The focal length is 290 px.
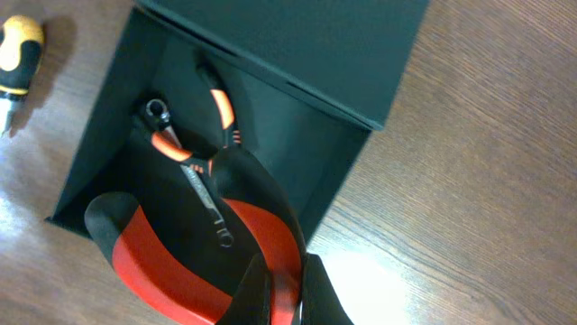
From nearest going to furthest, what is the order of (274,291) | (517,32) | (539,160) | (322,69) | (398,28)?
(274,291) < (322,69) < (398,28) < (517,32) < (539,160)

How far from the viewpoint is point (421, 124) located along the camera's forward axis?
0.302 metres

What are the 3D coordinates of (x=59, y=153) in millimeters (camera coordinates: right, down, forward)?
(-236, -9, 301)

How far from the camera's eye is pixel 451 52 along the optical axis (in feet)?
0.948

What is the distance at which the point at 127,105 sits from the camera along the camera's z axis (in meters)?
0.260

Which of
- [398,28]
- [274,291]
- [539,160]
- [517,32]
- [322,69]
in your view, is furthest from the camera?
[539,160]

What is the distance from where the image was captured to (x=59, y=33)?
28.0 centimetres

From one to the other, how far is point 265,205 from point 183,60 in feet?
0.830

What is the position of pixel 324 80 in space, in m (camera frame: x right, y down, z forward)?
(0.028, -0.060, 0.217)

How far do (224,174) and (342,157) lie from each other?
0.206m

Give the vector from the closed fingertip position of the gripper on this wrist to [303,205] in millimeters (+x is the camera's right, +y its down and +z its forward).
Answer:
(19, 12, 219)

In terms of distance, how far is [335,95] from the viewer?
216 millimetres

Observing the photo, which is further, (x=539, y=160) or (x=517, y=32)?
(x=539, y=160)

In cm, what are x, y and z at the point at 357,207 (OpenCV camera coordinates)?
(7.8, 5.0, 31.7)

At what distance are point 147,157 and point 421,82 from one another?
29.0 centimetres

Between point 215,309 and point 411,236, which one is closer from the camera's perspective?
point 215,309

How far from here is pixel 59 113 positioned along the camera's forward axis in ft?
0.963

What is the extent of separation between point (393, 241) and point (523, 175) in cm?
15.6

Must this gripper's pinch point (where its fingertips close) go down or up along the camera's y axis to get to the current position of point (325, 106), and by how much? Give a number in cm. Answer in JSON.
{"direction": "up", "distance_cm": 8.0}

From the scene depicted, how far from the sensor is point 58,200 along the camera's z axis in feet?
0.744

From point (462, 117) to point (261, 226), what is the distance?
300 millimetres

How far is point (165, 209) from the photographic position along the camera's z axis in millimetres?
310

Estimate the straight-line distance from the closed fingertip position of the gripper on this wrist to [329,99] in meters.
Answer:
0.148

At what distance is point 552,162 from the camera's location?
0.312 m

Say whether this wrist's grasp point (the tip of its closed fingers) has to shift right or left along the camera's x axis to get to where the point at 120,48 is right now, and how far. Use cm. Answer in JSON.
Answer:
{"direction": "left", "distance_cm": 11.9}

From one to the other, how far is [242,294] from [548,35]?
382 mm

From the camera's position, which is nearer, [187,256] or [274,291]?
[274,291]
